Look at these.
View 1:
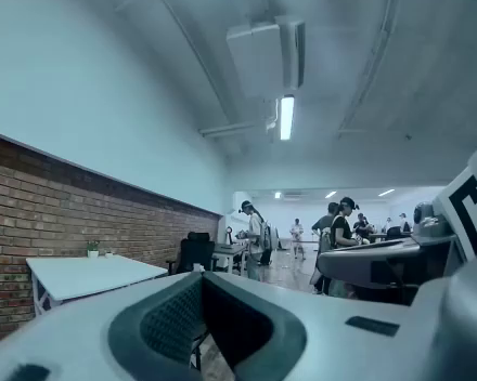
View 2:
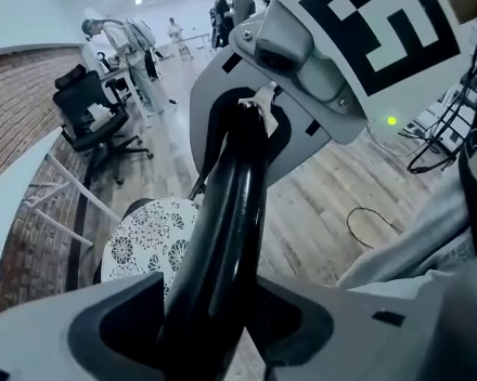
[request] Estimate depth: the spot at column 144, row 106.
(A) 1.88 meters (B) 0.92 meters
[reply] (A)
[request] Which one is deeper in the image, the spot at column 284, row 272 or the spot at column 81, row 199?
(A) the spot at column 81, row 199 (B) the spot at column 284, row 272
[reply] (A)
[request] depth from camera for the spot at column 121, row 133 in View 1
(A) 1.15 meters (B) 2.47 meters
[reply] (A)
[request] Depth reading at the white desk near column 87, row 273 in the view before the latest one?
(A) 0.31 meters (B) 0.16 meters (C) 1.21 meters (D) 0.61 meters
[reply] (D)
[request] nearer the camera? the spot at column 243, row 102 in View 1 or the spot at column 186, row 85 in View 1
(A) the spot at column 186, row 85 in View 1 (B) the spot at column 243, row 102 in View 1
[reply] (A)
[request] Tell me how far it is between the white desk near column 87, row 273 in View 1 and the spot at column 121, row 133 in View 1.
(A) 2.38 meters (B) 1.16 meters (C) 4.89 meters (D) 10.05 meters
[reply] (B)
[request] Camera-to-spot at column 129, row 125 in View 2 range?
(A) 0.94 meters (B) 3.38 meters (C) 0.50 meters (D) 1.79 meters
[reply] (D)
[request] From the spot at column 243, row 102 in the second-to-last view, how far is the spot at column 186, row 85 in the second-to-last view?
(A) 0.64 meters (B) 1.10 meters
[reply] (B)
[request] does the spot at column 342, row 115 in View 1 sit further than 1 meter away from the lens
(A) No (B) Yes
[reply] (B)
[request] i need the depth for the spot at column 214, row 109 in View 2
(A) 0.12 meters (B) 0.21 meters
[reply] (A)
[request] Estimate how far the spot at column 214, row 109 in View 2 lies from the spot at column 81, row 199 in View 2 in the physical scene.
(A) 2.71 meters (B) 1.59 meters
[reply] (B)
